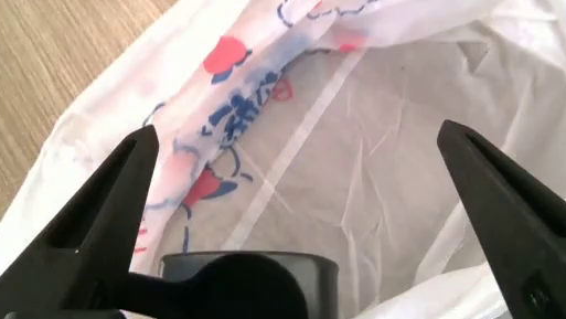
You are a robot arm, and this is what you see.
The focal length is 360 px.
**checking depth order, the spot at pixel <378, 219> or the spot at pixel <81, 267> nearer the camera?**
the spot at pixel <81, 267>

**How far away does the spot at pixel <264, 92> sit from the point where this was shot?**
24.5 centimeters

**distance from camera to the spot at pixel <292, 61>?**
25.5 centimeters

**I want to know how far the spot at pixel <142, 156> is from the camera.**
10.1 centimeters

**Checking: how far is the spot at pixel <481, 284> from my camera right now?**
16.2 centimeters

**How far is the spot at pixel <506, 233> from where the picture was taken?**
9.0 centimeters

